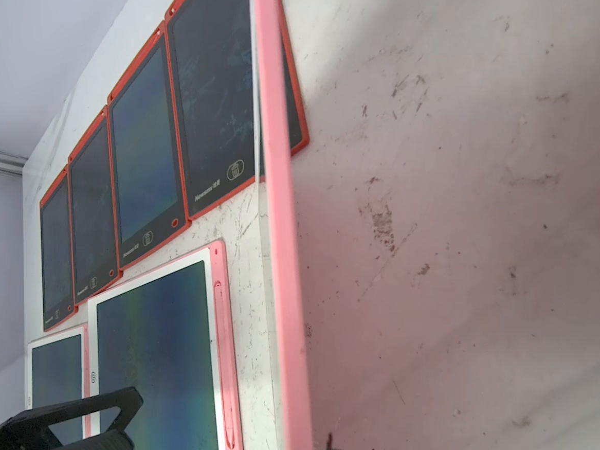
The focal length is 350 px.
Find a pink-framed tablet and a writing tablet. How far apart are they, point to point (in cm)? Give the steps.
Pink-framed tablet: pixel (58, 353), depth ~ 53.8 cm
Writing tablet: pixel (55, 205), depth ~ 57.6 cm
Difference in the image plane ~ 22.3 cm
Depth difference = 57.6 - 53.8 = 3.8 cm
Straight-line distance = sqrt(difference in the image plane**2 + depth difference**2) = sqrt(22.3**2 + 3.8**2) = 22.6 cm
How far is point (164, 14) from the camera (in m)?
0.38
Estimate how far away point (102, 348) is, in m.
0.44
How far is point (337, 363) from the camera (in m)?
0.22
